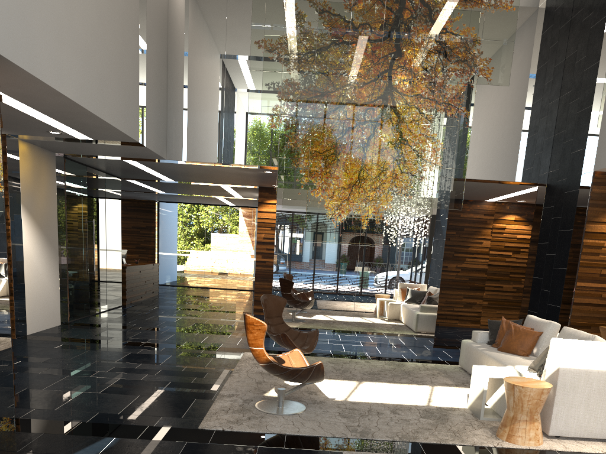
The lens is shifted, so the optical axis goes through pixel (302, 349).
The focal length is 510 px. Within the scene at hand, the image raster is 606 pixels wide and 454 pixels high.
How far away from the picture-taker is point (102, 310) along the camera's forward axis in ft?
34.5

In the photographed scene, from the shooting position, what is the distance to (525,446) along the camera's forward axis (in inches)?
170

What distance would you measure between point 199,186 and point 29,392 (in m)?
8.02

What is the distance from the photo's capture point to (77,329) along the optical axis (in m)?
8.42

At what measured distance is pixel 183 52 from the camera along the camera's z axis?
7.90 m

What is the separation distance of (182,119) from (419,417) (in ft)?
20.1

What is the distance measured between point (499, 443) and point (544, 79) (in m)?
6.50

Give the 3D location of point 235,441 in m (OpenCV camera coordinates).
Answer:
(-0.53, 0.73, 4.04)

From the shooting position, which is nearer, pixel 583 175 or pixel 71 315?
pixel 583 175

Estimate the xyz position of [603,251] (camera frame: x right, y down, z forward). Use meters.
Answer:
(4.16, -1.36, 7.06)

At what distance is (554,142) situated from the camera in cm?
807

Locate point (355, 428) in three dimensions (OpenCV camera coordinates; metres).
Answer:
(0.46, 0.70, 4.50)

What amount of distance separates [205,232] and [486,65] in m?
11.8

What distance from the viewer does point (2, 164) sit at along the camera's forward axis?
387 centimetres

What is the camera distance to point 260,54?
7.05 meters

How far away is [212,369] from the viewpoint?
630cm

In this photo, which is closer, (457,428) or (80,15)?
(457,428)

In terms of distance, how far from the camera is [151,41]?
7.12 m

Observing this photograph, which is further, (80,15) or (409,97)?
(409,97)

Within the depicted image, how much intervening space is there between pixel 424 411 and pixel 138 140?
5140 millimetres

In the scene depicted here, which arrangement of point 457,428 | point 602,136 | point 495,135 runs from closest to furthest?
point 457,428 → point 602,136 → point 495,135

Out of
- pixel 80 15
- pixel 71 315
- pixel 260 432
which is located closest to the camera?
pixel 260 432

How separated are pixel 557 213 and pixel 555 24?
2868 millimetres
